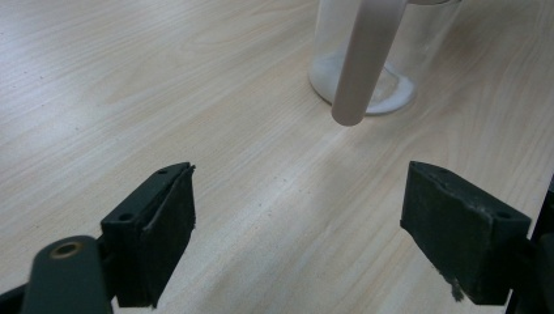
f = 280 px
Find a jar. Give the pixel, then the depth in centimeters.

(434, 45), 16.4 centimeters

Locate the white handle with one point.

(365, 66)

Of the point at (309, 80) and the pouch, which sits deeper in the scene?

Not in this picture

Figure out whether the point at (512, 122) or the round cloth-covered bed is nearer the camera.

Not in the image

